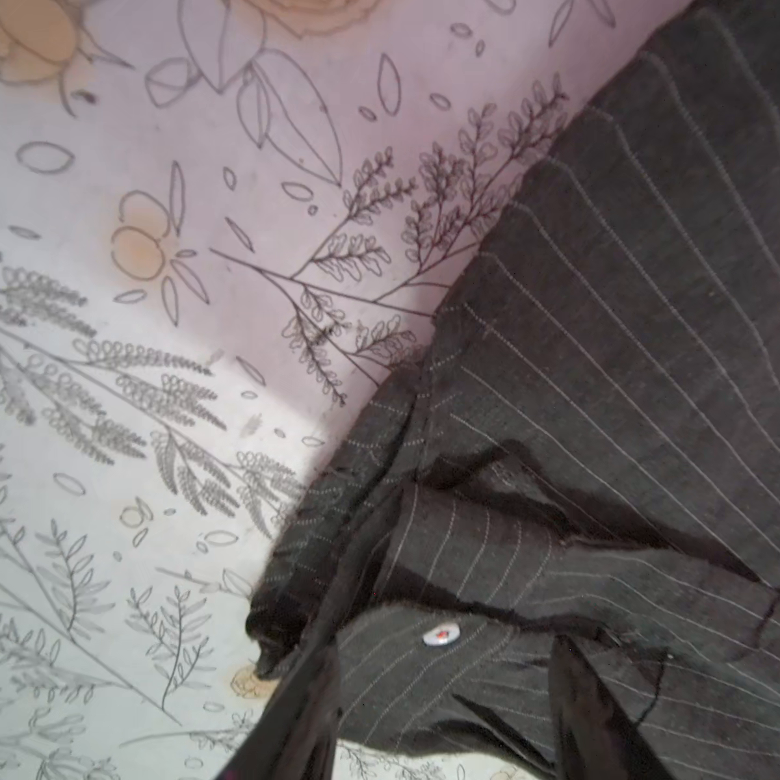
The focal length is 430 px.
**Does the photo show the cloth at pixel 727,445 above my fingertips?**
yes

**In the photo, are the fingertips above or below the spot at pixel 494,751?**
above

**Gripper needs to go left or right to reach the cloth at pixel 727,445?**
right

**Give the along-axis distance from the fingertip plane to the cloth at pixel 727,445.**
2.2 in

